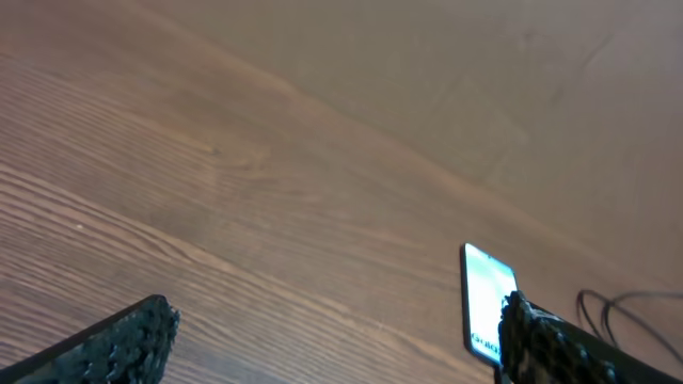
How big is the sideways gap from the hand to the phone, and which way?
169 mm to the right
Along the approach direction, how far is the phone past the fingertips?
249 mm
